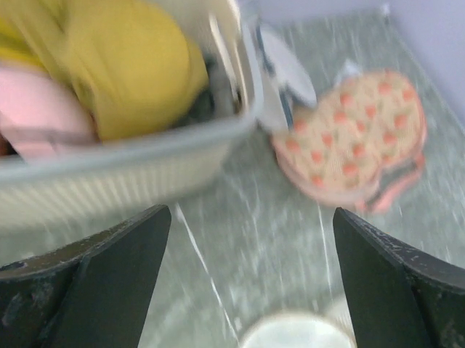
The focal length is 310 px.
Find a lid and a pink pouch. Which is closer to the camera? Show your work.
Lid: pixel (288, 330), depth: about 39.5 cm
Pink pouch: pixel (353, 143), depth: about 54.0 cm
Comparison: 39.5 < 54.0
Closer to the camera: lid
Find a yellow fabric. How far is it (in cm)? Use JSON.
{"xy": [111, 47], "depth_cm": 33.3}
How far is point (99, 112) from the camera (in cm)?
33.0
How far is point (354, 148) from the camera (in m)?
0.535
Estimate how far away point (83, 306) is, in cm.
8.0
